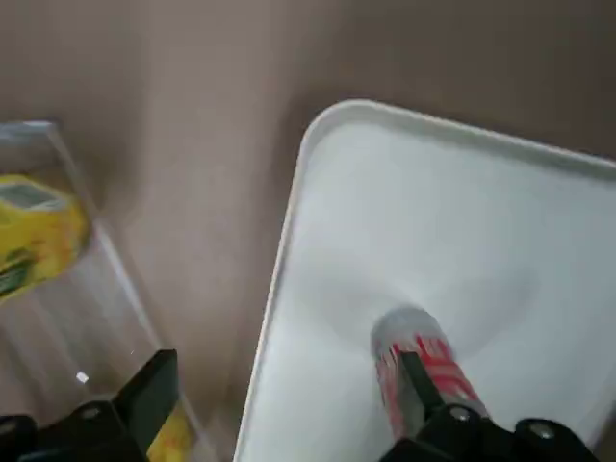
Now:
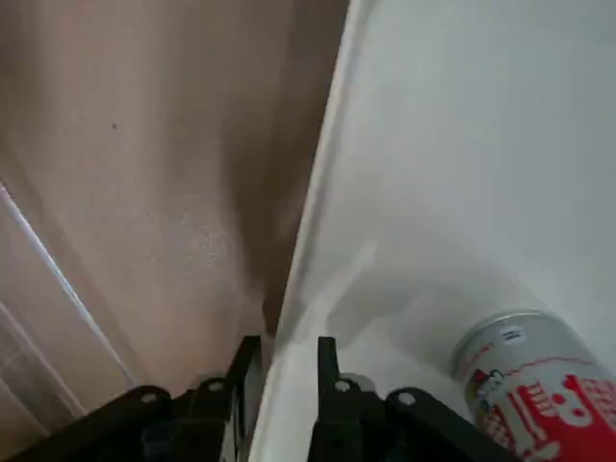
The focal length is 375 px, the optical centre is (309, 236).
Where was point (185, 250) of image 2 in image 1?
[204, 273]
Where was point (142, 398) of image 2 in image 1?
on the gripper
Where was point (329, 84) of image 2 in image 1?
[291, 180]
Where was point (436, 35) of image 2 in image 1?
[345, 157]
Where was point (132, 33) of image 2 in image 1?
[184, 152]
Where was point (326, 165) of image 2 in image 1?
[290, 222]
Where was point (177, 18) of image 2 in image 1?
[210, 146]
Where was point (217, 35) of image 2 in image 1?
[230, 154]
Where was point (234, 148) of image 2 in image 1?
[237, 213]
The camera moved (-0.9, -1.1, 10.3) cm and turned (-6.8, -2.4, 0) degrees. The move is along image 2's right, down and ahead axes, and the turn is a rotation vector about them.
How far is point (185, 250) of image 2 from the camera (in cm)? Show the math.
In image 1: (204, 273)
Lens distortion: small
With the camera's turn undone = (204, 273) rotated by (6.8, 2.4, 0) degrees = (221, 228)
Shift in x = 221 - 185 = 36 px
Pixels from centre = 221 - 309 = -88 px
Depth = (focal length * move right - pixels from centre * move ahead) / shift = (375 * (-0.9) - (-88) * 10.3) / 36 = (-337.5 - (-906.4)) / 36 = 568.9 / 36 = 15.8 cm
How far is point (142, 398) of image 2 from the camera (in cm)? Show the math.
In image 1: it moves with the camera, so can't triangulate
Estimated depth ≈ 10.2 cm
